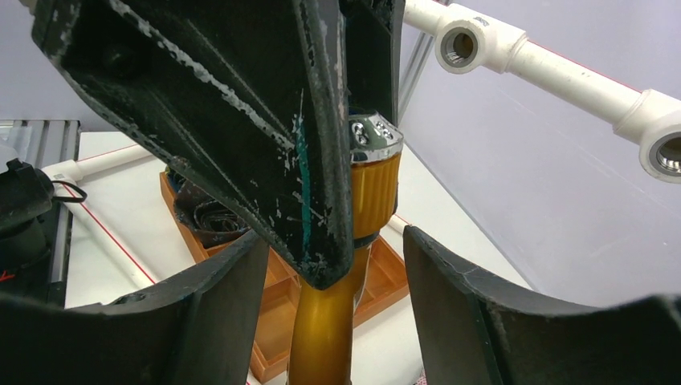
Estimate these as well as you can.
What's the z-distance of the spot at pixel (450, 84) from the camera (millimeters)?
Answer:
Approx. 791 millimeters
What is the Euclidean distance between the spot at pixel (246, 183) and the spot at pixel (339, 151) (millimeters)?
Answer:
Approx. 23 millimeters
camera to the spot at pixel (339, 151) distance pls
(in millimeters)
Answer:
Approx. 74 millimeters
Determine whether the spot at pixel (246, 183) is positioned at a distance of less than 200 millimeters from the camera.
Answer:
Yes
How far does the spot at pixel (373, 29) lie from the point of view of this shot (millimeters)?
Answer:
Approx. 90 millimeters
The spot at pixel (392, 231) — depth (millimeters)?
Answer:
Approx. 638 millimeters
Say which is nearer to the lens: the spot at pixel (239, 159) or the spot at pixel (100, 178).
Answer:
The spot at pixel (239, 159)
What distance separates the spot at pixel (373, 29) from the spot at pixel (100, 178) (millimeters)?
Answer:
Approx. 611 millimeters
